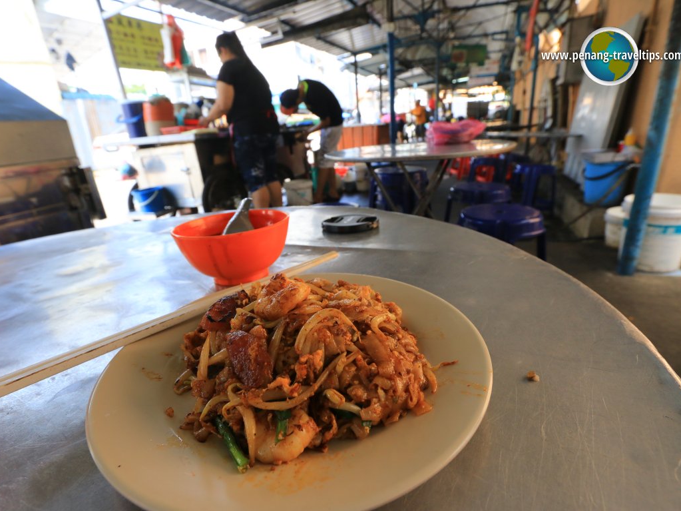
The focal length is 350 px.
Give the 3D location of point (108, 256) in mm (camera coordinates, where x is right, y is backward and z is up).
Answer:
(-1020, -1536, -3)

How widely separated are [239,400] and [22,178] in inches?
139

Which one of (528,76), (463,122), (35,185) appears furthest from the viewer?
(528,76)

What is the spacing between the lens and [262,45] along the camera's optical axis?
841 centimetres

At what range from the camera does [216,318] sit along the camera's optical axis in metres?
0.65

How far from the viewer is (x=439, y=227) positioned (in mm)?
1596

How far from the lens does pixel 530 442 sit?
1.73 ft

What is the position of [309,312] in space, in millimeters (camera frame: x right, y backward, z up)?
(-55, -625, -101)

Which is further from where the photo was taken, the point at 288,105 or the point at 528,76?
the point at 528,76

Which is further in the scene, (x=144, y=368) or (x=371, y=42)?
(x=371, y=42)

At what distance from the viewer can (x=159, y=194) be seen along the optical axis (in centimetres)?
518

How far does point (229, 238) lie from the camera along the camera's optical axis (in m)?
0.94

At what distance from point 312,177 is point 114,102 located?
8576mm

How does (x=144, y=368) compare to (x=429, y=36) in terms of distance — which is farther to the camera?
(x=429, y=36)

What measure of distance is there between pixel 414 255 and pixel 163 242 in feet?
3.81

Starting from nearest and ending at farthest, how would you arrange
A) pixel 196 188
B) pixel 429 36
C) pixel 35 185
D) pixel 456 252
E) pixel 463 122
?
pixel 456 252
pixel 35 185
pixel 463 122
pixel 196 188
pixel 429 36

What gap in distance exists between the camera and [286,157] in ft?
22.8

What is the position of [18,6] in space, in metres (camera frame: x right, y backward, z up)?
(-5.32, -5.73, 4.11)

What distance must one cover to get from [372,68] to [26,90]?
14193 mm

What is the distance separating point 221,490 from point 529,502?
0.38 meters

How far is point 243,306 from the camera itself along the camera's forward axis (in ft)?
2.27

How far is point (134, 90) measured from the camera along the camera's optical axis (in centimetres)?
827

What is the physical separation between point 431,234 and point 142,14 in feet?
21.7
